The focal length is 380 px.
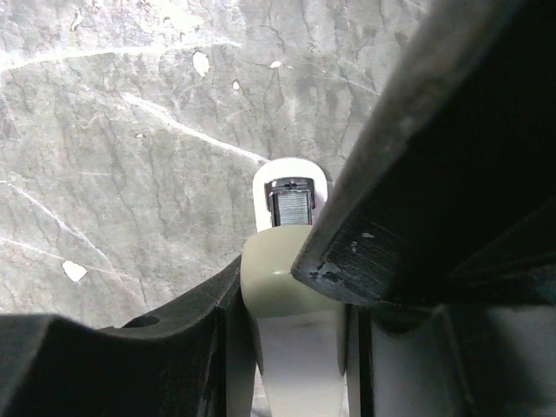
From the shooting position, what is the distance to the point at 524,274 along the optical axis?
0.162 ft

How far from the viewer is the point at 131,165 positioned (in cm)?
16.1

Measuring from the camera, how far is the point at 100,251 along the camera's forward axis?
17.3 cm

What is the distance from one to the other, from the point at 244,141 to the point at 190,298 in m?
0.078

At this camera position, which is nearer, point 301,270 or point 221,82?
point 301,270

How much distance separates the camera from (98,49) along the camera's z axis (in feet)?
0.490

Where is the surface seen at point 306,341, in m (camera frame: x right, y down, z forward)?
(0.007, 0.034, 0.095)

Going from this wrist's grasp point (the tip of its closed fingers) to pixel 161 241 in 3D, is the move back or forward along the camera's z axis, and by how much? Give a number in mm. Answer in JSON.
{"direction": "forward", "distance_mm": 21}

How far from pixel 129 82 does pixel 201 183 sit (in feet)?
0.155

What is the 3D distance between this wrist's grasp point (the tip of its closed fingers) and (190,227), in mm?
52

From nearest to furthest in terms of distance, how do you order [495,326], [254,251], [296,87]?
[495,326], [254,251], [296,87]

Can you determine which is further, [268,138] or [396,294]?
[268,138]

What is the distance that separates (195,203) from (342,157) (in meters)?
0.065

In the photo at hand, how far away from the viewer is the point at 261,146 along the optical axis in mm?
155

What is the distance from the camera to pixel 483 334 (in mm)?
30

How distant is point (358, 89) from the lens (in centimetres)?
14.6

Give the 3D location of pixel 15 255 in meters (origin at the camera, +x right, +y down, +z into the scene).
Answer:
(-0.114, 0.021, 0.176)

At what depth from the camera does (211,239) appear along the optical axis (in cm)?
16.8

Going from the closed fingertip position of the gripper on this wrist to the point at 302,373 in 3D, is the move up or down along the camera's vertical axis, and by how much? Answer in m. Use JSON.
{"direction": "down", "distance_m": 0.028}

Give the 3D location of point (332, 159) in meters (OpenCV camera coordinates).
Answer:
(0.023, -0.020, 0.155)

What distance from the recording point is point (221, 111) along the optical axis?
0.152 m

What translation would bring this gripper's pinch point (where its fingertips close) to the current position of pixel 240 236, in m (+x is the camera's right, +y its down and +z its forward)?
(-0.027, -0.006, 0.018)

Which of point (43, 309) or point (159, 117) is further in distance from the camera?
point (43, 309)

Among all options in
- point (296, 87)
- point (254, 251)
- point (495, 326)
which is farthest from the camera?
point (296, 87)

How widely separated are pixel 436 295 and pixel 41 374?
2.29 inches

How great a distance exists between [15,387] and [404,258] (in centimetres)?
5.0

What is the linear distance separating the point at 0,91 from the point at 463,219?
0.581ft
